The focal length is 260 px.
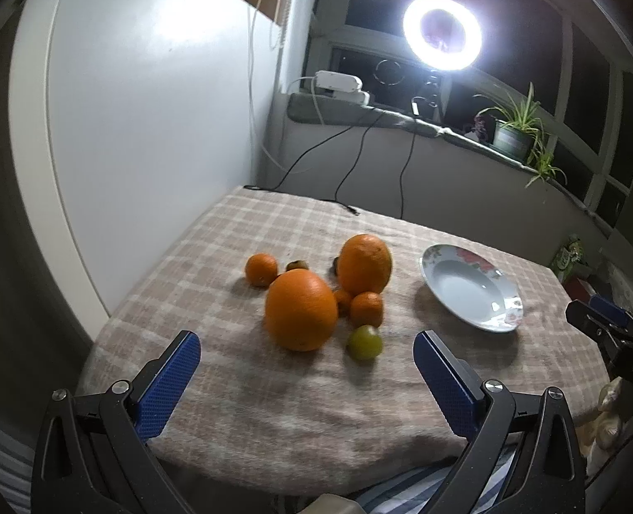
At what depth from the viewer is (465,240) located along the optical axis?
0.476 metres

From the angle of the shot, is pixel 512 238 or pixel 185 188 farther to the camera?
pixel 512 238

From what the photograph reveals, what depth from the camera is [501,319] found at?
0.274 m

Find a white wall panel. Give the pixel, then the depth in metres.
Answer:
(146, 128), 0.215 metres

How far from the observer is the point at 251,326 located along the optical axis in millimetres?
235

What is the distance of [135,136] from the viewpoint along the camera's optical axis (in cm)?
20.2

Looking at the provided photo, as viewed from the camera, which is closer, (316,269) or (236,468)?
(236,468)

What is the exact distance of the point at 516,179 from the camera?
606 mm

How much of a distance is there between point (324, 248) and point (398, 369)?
0.199m

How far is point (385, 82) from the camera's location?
3.750 ft

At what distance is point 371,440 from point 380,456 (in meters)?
0.016

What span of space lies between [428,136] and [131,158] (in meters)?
0.677

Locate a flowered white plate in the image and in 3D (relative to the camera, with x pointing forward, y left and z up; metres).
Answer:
(470, 294), at (0.322, -0.225, -0.054)

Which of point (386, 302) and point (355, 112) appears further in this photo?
point (355, 112)

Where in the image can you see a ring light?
[442, 32]

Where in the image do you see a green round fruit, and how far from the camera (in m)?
[365,342], 0.218 m

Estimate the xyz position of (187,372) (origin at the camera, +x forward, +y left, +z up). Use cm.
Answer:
(8.7, 5.2, -4.7)

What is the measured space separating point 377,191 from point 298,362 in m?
0.608

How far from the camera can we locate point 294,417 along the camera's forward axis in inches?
6.72

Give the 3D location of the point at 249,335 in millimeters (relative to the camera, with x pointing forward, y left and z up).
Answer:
(226, 63, -74)

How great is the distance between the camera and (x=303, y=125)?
635 millimetres
